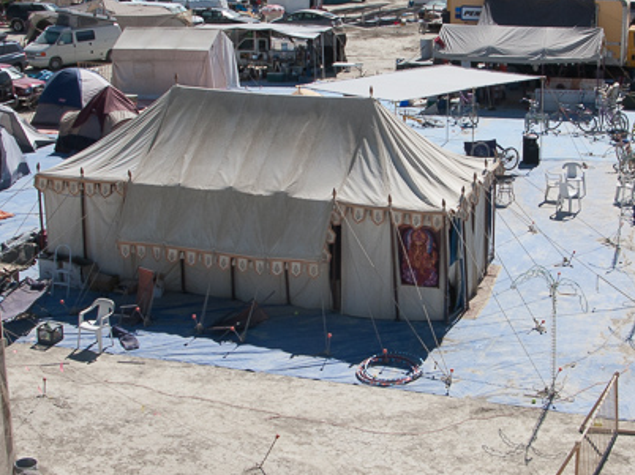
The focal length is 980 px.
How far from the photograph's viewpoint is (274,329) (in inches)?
542

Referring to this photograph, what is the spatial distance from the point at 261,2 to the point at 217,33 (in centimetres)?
2026

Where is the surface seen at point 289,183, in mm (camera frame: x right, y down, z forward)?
(-394, -775, 14104)

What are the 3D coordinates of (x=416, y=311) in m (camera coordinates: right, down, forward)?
(1.39, 1.04, 13.75)

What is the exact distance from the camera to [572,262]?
15.8 m

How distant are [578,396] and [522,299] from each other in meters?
3.06

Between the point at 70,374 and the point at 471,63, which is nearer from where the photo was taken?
the point at 70,374

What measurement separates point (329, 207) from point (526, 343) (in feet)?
10.7

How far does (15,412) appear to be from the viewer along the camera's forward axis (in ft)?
38.7

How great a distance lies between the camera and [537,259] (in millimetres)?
16044

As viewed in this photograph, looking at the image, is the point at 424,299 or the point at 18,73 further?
the point at 18,73

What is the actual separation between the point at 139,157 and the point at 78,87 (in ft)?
35.5

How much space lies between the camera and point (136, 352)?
1331 centimetres

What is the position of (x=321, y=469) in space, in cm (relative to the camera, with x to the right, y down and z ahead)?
(5, 242, 1030)

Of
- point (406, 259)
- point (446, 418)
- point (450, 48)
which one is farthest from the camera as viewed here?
point (450, 48)

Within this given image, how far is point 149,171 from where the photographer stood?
590 inches

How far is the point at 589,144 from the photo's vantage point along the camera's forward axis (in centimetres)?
2340

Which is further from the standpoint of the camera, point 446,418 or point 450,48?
point 450,48

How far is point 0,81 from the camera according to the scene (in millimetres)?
26512

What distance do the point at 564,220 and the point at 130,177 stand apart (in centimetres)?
805

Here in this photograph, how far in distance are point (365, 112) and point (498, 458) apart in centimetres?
585

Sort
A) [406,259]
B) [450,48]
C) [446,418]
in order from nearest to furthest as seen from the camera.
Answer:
[446,418], [406,259], [450,48]

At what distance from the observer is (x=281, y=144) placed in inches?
576
